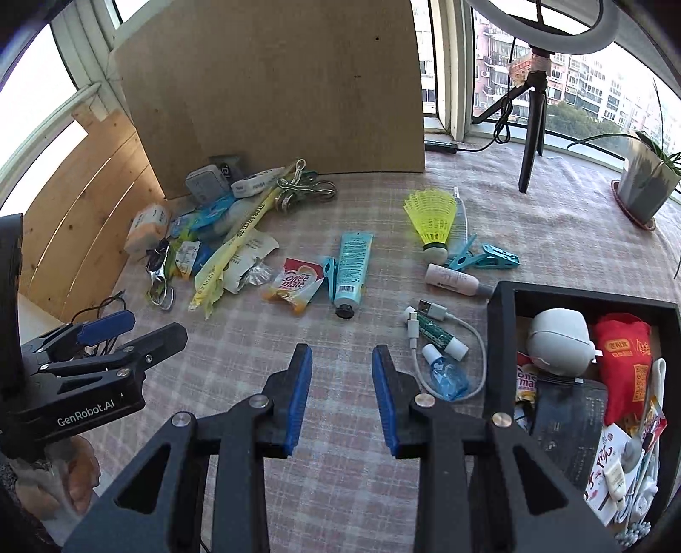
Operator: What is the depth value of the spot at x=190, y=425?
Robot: I'd estimate 6.1 cm.
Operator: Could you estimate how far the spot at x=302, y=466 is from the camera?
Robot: 19.2 cm or so.
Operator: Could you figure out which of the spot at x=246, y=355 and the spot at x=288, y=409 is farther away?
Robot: The spot at x=246, y=355 is the farther one.
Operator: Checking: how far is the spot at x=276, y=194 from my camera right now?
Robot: Its depth is about 34.8 cm.
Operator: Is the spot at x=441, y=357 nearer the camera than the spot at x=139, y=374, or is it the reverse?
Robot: The spot at x=139, y=374 is the nearer one.
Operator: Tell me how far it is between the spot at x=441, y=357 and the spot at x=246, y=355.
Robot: I get 19.5 cm.
